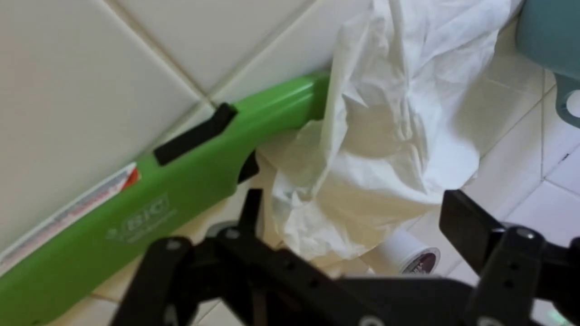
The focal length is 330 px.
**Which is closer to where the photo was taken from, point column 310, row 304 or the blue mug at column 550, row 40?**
point column 310, row 304

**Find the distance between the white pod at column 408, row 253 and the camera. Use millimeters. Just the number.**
240

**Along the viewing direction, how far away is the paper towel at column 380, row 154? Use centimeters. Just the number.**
19.6

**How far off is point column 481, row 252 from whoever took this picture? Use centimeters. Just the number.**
12.9

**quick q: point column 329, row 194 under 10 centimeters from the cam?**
No.

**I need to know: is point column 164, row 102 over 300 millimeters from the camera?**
No.

